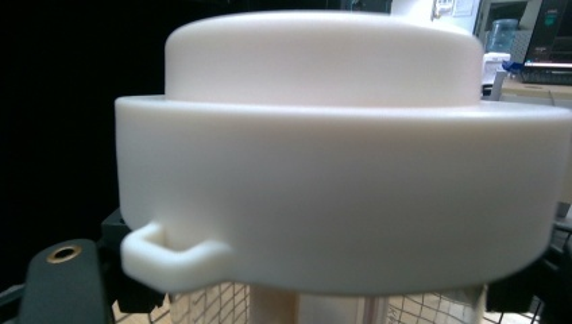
Question: Which one's further back, the spot at 509,34 or the spot at 556,29?
Answer: spot at 509,34

Question: Which one's further back, the spot at 513,26 or the spot at 547,68?
Answer: spot at 513,26

Question: Which one's further back, the spot at 534,96 or the spot at 514,69?
Answer: spot at 514,69

Question: Quick one: depth of the spot at 549,57, in cm? A rough figure will do. Number only.
Answer: 132

Question: What's the straight distance from the spot at 547,68 over to the spot at 534,96, in cm? A rough figure will do. Number only.
Answer: 41

